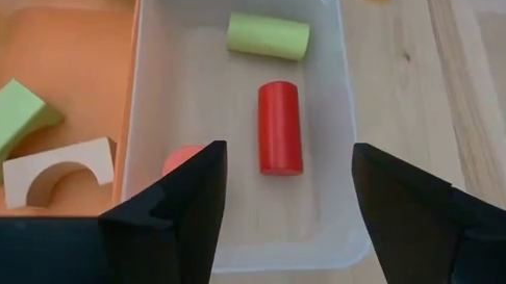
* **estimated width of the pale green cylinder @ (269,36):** 28 millimetres
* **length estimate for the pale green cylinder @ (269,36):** 59 millimetres
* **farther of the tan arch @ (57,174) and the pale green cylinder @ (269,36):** the pale green cylinder
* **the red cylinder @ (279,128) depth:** 228 millimetres
